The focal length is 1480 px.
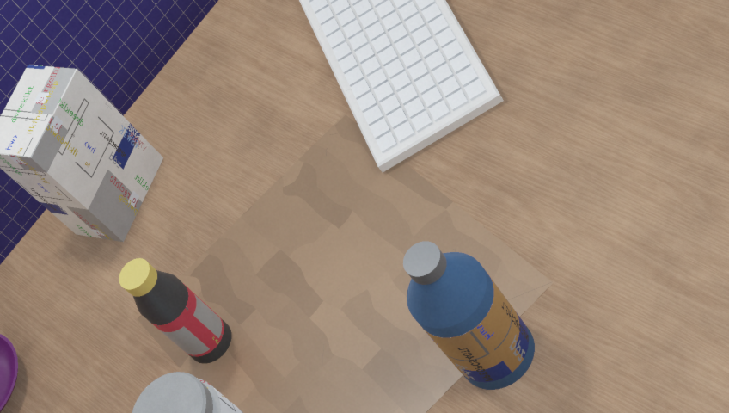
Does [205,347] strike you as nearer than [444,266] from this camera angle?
No

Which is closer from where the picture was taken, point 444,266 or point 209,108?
point 444,266

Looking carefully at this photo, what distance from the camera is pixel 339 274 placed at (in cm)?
133.3

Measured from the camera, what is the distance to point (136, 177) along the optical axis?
147.3 cm

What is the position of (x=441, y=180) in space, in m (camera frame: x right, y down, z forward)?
(0.070, -0.024, 1.340)

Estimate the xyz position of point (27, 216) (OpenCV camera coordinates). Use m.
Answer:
(-0.408, 0.012, 1.786)

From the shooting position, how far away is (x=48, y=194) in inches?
55.90

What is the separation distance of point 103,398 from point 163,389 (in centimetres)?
21.3

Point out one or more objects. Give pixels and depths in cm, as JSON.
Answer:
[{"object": "box", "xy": [76, 152], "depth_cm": 139.6}]

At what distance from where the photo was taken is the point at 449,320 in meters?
1.114

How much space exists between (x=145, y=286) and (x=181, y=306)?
0.045 meters

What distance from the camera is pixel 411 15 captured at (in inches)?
56.64

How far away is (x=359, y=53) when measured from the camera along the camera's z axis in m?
1.441

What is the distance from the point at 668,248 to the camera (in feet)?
3.953

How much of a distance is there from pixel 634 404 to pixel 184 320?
39.7 centimetres

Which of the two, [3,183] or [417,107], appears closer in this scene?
[417,107]

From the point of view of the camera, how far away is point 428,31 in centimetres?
141.8

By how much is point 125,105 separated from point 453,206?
644 mm
